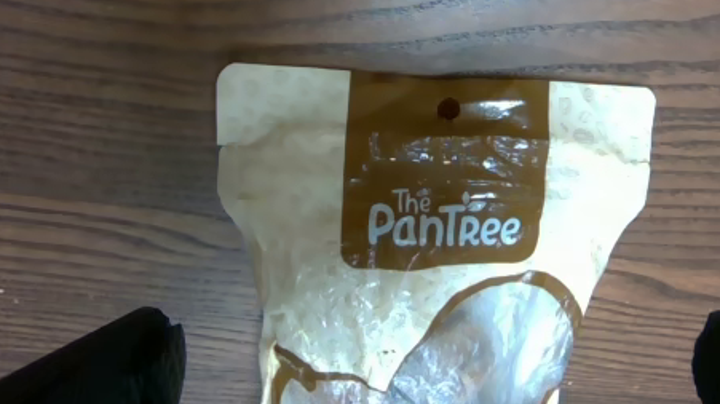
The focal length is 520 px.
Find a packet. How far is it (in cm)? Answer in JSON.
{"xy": [431, 197], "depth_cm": 17.3}
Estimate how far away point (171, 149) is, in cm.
18.8
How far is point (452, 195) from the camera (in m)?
0.174
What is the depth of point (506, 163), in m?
0.177
